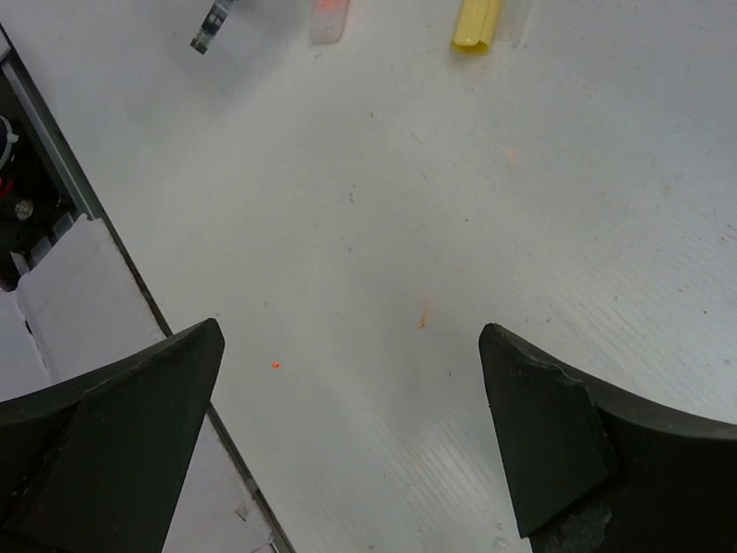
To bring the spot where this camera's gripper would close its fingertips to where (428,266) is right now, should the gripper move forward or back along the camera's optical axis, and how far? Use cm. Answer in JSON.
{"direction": "forward", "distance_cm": 11.1}

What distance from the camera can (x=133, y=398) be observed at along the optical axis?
95 mm

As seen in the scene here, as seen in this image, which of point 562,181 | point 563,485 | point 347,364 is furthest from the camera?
point 347,364

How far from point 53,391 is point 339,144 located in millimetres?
240

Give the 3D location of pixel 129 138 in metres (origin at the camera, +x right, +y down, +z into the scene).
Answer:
(-0.196, -0.118, 0.366)

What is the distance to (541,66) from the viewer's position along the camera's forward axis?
0.259 metres

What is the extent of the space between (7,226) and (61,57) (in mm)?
168

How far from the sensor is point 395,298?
264 millimetres

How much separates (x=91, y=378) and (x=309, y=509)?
0.198 meters

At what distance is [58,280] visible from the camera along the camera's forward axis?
1.184 ft

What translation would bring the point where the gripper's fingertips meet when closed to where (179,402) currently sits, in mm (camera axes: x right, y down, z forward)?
(-44, 15, -31)

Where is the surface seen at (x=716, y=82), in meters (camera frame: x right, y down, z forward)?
(0.176, -0.102, 0.226)

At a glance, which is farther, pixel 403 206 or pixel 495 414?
pixel 403 206

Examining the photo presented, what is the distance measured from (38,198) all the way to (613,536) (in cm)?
45.8

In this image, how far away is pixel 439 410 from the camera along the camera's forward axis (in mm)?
244

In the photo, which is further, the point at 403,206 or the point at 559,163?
the point at 403,206

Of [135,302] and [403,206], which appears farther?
[135,302]

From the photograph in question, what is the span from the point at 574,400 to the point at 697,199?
0.193m

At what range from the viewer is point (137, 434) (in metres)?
0.097

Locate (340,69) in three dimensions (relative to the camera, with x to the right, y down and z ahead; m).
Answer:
(-0.020, -0.145, 0.306)

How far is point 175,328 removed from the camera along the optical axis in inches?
12.36

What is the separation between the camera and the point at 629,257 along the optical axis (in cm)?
22.6

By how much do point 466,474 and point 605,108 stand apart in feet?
0.685

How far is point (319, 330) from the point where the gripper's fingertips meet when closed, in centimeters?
13.0

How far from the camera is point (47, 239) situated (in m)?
0.378

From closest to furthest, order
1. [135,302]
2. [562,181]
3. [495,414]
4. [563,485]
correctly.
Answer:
[563,485] < [495,414] < [562,181] < [135,302]

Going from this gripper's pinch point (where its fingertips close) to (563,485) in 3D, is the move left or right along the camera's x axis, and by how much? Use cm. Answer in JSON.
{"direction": "right", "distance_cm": 4.5}
